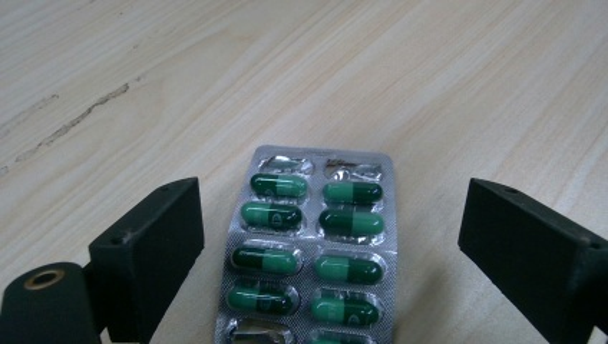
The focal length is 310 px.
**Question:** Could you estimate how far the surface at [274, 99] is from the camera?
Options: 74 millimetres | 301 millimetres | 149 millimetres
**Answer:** 149 millimetres

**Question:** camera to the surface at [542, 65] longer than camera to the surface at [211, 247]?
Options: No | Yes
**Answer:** Yes

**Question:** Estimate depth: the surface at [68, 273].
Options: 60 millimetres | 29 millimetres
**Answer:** 60 millimetres

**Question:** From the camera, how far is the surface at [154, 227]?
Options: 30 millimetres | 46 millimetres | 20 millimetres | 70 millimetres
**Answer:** 70 millimetres

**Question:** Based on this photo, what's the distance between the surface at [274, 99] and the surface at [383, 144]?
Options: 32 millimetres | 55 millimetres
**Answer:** 55 millimetres

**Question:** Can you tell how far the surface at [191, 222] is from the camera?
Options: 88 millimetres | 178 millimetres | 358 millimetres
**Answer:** 88 millimetres

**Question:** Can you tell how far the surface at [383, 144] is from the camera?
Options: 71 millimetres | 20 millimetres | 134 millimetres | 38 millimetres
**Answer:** 134 millimetres

